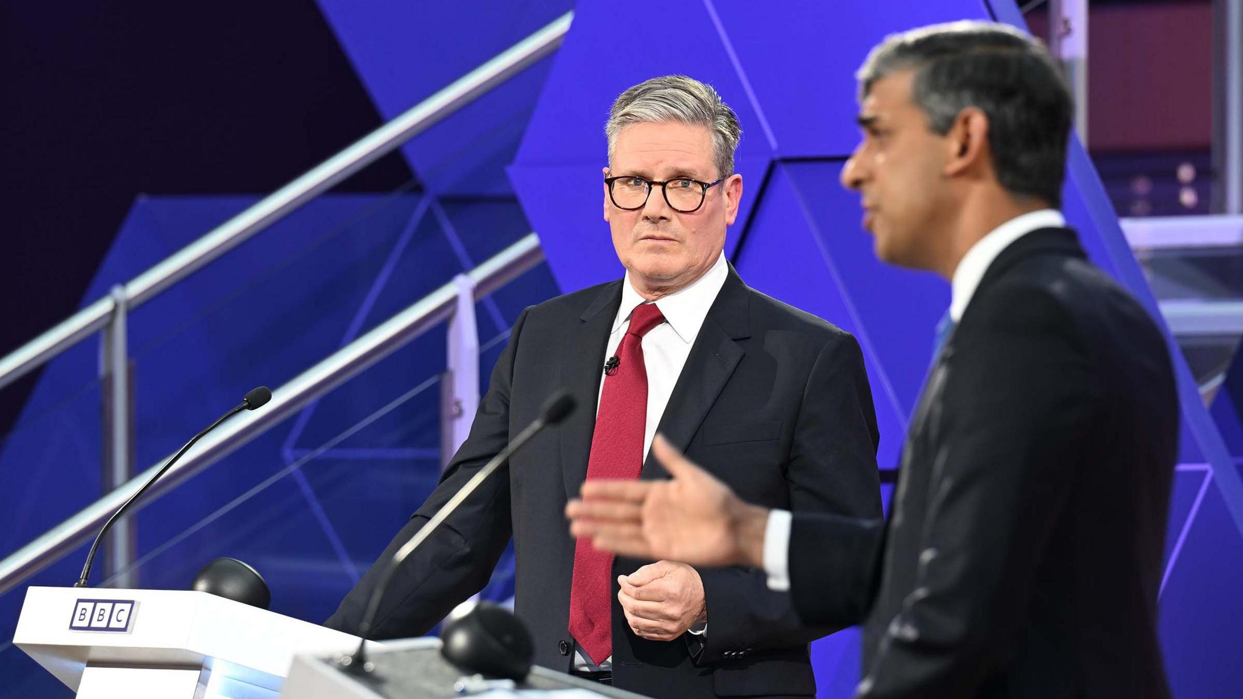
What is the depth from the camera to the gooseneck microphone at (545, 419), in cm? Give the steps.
Opposite edges: (560, 392), (343, 666)
True size across the line of sight ≈ 34.8 cm
Size in the image = sqrt((560 - 343)^2 + (666 - 392)^2) = 350 px
Focal length ≈ 4850 px
Depth = focal length * true size / size in the image = 4850 * 34.8 / 350 = 482.2 cm
